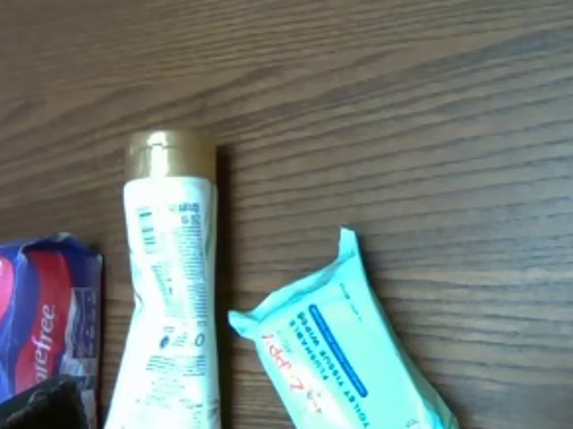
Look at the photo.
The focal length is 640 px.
Looking at this photo, what's the depth of the spot at pixel (343, 219)? Answer: 34 centimetres
Depth of the spot at pixel (400, 113) from the viewer? Answer: 33 centimetres
Could you estimate how far the spot at pixel (67, 0) is from the camera? Answer: 46 centimetres
Am I right that the spot at pixel (6, 58) is closer to the camera than the spot at pixel (489, 71), or not? Reply YES or NO. Answer: NO
What's the camera depth reading for the spot at pixel (434, 412)? Answer: 27 centimetres
How far does the camera sit from the spot at pixel (77, 91)? Answer: 44 centimetres
